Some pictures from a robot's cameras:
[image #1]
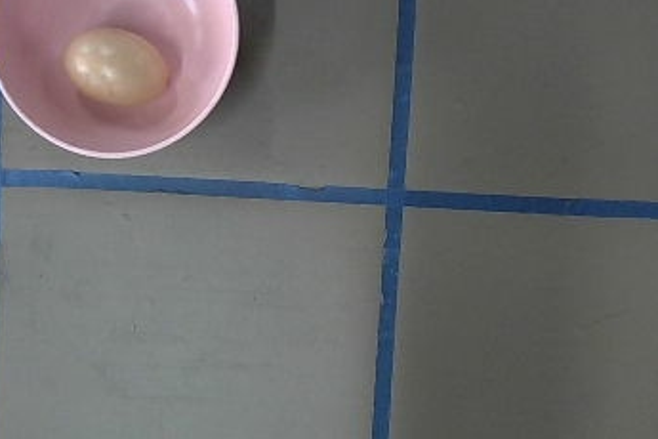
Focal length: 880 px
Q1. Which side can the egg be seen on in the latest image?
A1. Left.

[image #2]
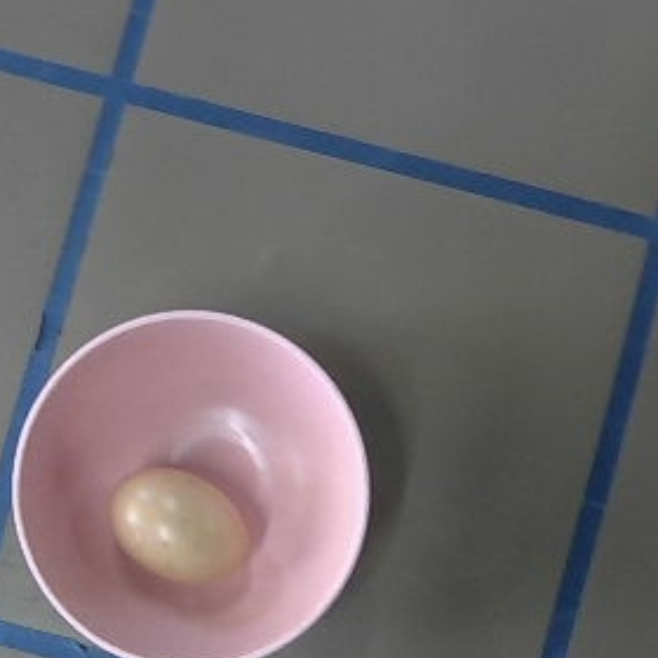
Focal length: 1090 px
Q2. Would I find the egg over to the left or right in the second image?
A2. Left.

